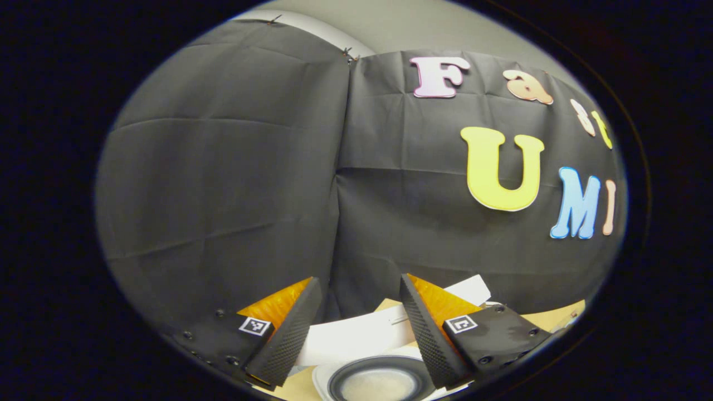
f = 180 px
Say whether point 262,109 is located less than 10 inches from the camera that shot this. True or false? Answer: false
For this image, is the camera closer to point 440,113 or not, when compared with point 264,110? True or false? Answer: false
Roughly how far is point 498,124 from point 262,113 in the actual scene? Answer: ~34.1 inches
Is point 498,124 more than 12 inches from where the picture was taken? True or false? Answer: true
Depth check: which is nearer the camera, point 509,181 or point 418,264? Answer: point 509,181
distance camera point 262,113 Answer: ~19.0 inches
